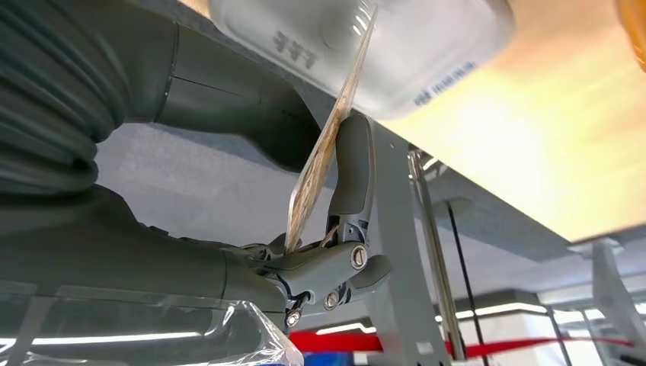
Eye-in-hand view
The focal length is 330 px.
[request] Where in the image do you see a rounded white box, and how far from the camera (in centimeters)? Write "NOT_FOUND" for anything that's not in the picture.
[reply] (426, 46), 14.8 cm
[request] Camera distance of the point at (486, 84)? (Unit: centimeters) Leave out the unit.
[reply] 21.1
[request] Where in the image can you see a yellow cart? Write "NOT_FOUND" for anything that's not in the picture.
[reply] NOT_FOUND
